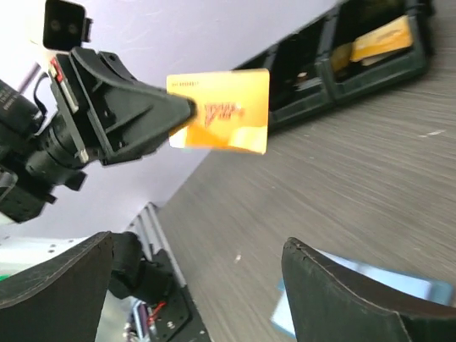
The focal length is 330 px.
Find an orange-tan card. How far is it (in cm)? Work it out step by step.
Position in the image: (231, 99)
Endpoints: (218, 72), (218, 148)
Size in the image = 148 - 72 = 76 px
Physical size ≈ 5.3 cm
Distance = focal length * physical size / size in the image = 330 * 5.3 / 76 = 23.0 cm
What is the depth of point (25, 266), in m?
0.497
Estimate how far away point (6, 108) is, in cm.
30.2
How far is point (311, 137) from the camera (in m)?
0.524
